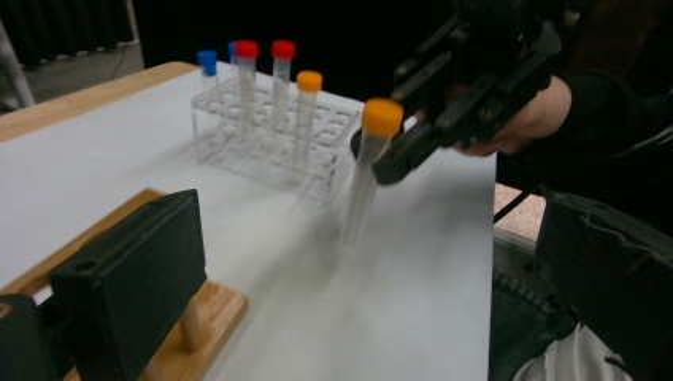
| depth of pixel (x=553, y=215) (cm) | 8.0 |
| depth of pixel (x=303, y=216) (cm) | 33.2 |
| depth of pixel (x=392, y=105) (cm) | 18.5 |
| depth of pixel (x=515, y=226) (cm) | 139.3 |
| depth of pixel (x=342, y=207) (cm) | 35.1 |
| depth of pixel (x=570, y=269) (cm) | 7.6 |
